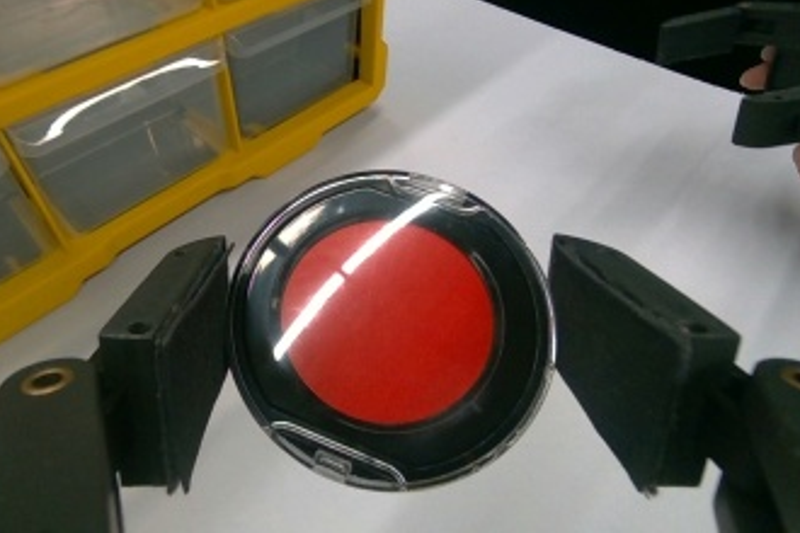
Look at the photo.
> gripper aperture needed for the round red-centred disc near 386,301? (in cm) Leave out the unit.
3.4
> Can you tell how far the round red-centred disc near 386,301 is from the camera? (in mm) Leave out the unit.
85
